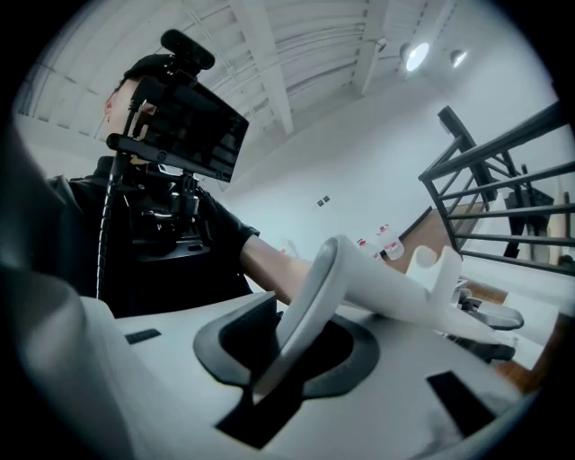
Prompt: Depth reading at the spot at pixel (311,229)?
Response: 2.20 m

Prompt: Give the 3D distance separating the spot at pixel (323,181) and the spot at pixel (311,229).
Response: 0.83 m

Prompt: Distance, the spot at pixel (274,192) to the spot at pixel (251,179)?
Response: 0.52 m

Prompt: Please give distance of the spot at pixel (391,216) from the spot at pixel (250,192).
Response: 2.49 m

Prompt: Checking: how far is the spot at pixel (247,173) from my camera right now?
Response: 2.33 m

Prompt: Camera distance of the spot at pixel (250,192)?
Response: 2.34 m

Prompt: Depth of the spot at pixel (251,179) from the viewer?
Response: 2.32 m

